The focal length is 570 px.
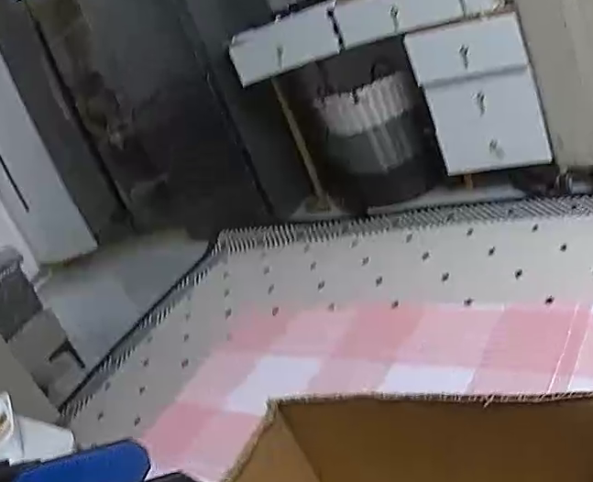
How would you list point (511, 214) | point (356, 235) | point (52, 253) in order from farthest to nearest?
point (52, 253) → point (356, 235) → point (511, 214)

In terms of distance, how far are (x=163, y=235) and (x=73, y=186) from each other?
0.78 m

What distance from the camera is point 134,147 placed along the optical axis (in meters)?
3.03

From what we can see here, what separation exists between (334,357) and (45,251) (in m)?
3.81

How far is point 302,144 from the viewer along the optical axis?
8.178ft

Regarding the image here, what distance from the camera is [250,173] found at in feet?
8.32

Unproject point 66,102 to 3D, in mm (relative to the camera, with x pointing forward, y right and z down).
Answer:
(3091, -1374, -867)

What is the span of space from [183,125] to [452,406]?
2.51 metres

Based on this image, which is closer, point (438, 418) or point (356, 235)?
point (438, 418)

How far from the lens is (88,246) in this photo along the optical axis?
144.36 inches

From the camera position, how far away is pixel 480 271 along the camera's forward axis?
1599mm

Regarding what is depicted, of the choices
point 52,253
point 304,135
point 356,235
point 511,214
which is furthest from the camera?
point 52,253

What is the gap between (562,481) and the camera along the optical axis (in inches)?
10.20

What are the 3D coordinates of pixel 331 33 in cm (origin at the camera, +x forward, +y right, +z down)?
(200.1, 10.1, -77.8)

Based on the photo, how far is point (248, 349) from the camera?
1.990ft

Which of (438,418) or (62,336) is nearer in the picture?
(438,418)

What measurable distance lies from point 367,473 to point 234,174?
2.33 metres

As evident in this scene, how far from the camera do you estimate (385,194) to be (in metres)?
2.25

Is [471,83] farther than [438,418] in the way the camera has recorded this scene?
Yes

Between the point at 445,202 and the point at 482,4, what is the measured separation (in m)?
0.76

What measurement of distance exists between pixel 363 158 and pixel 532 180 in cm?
66.7

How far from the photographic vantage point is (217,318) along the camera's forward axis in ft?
6.77

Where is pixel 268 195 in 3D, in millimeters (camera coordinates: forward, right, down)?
(2560, -131, -207)
